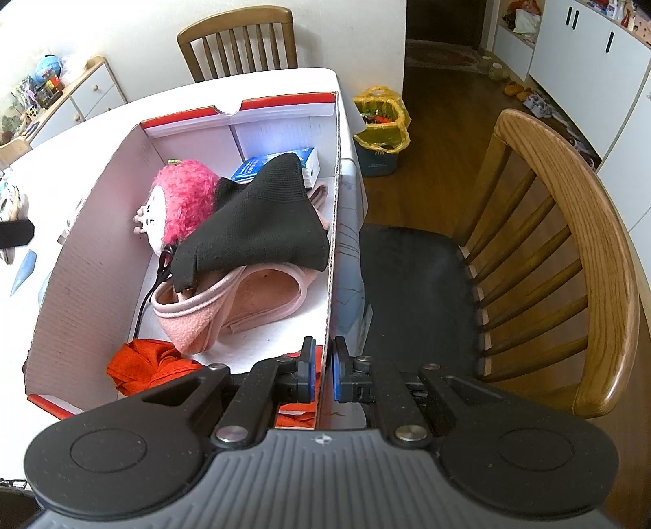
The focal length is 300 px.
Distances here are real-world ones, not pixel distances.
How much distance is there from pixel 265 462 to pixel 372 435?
2.4 cm

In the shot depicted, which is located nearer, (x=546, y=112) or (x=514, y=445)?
(x=514, y=445)

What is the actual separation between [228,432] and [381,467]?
3.5 centimetres

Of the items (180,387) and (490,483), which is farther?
(180,387)

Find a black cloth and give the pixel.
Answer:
(261,219)

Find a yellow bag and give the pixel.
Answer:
[383,122]

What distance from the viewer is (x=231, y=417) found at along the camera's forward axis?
0.067 m

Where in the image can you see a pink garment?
(244,301)

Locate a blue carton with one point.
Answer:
(252, 164)

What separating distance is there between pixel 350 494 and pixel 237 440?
0.092 ft

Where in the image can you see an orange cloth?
(142,363)

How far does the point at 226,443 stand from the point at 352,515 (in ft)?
0.105

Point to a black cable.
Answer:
(157, 280)

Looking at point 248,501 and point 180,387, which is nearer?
point 248,501

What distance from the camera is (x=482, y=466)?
44 millimetres

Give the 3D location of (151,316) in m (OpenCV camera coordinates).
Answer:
(-0.175, 0.038, 0.257)

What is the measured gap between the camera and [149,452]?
47mm

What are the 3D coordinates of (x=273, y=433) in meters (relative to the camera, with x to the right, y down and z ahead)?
(-0.013, 0.036, 0.062)

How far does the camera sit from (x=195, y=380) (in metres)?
0.084

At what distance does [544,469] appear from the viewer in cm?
3.8

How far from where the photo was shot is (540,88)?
1.532 metres

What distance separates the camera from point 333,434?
0.061m

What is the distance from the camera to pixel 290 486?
0.147ft
